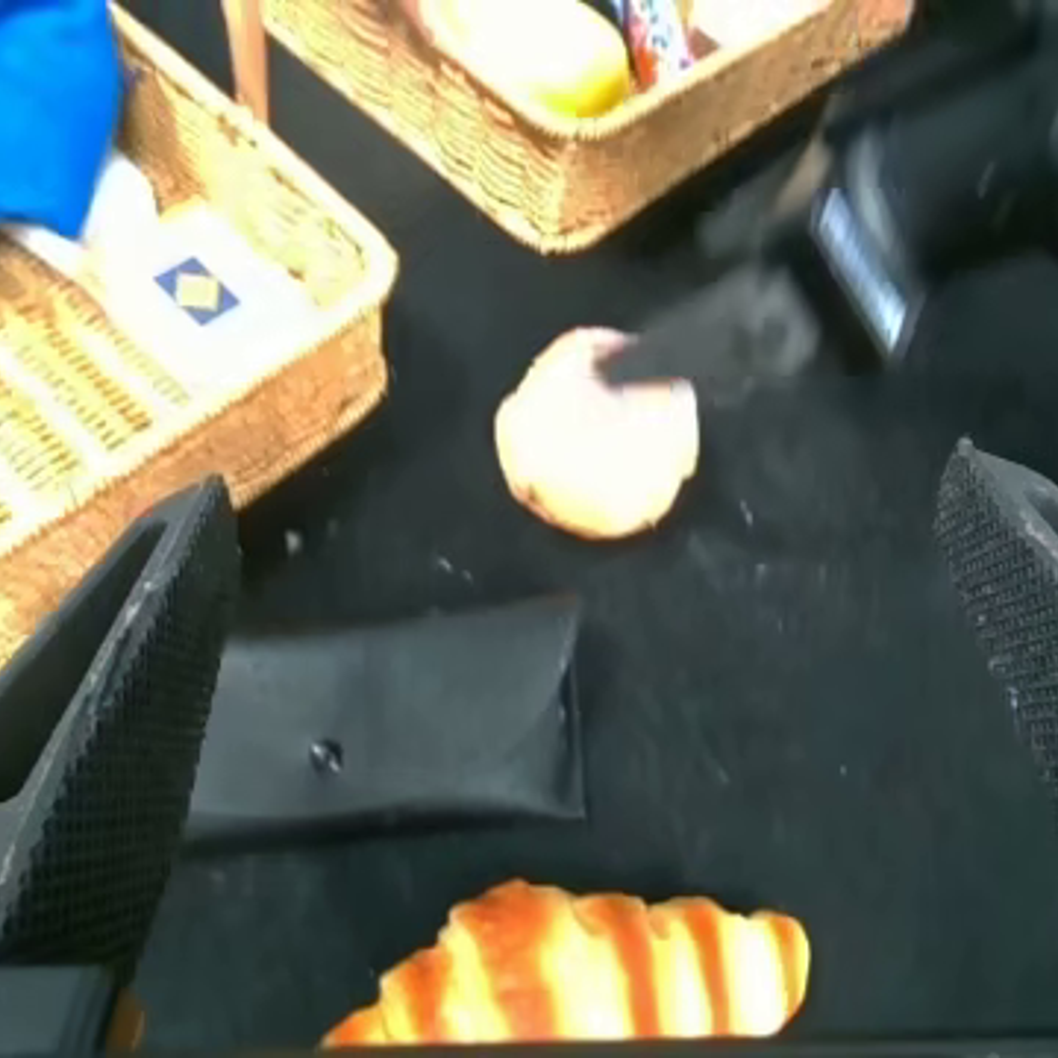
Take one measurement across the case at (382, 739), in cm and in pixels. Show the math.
Real size ≈ 6.0 cm
Edge pixels: (375, 627), (388, 823)
Size in pixels = √((388 - 375)² + (823 - 627)²) = 196 px
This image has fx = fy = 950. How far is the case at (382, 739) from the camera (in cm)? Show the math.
Depth = focal length × real size / size in pixels = 950 × 6.0 / 196 = 29.1 cm
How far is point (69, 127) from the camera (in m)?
0.343
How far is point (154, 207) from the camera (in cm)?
38.1
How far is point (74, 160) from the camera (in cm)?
34.7
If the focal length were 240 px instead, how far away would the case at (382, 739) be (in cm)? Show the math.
Depth = focal length × real size / size in pixels = 240 × 6.0 / 196 = 7.3 cm
